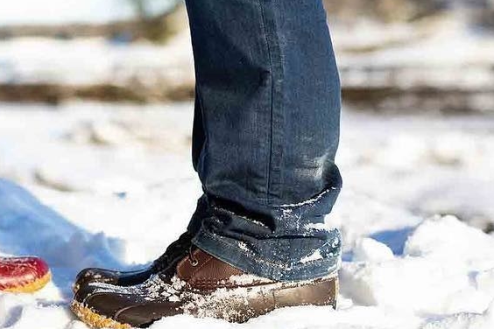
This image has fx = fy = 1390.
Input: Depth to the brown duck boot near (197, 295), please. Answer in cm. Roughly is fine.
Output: 164 centimetres
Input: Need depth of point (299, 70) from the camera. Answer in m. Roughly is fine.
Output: 1.58 metres
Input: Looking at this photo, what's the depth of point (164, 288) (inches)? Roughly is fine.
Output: 65 inches
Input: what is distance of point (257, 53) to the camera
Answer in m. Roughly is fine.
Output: 1.58 metres
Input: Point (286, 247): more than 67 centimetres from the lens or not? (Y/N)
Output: Y
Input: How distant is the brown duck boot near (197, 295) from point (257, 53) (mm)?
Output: 297 millimetres
